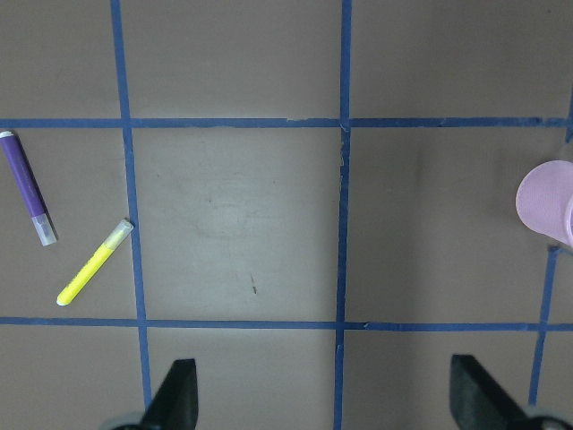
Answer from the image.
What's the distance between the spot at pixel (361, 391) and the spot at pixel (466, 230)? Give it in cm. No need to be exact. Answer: 24 cm
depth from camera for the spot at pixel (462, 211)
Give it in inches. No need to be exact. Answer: 18 in
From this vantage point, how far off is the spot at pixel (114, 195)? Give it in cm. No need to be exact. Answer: 48 cm
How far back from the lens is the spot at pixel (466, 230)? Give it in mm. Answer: 472 mm
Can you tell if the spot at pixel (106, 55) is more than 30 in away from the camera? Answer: no
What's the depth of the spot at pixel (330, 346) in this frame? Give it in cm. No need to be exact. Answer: 51 cm
